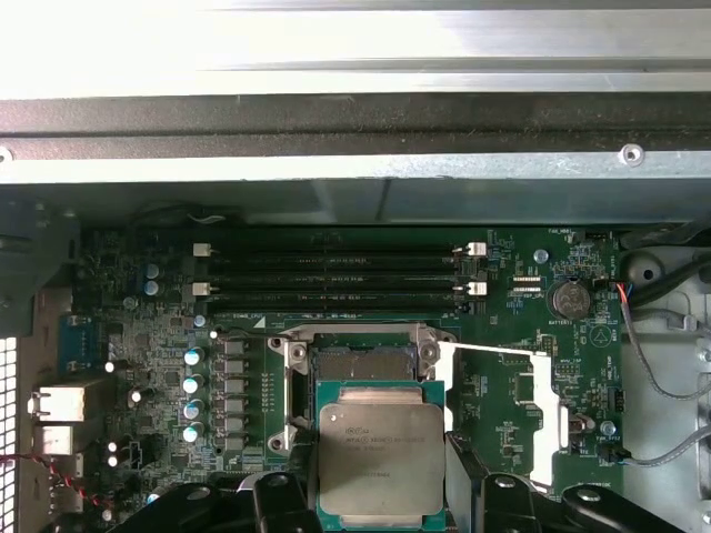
Point (48, 168) vs point (26, 275): is the first one nearer the camera? -> Yes
Please tell me whether point (380, 174) or point (407, 406) is farther from the camera. -> Point (407, 406)
Estimate depth: point (658, 36). -> About 10.4 inches
Along the viewing direction, how far away is point (692, 448)? -> About 10.0 inches
What's the depth of point (17, 500) in this frame? -> About 8.1 inches
If you measured straight from point (48, 168) to point (26, 275) with a ruler, what would you get? -> About 4.6 inches
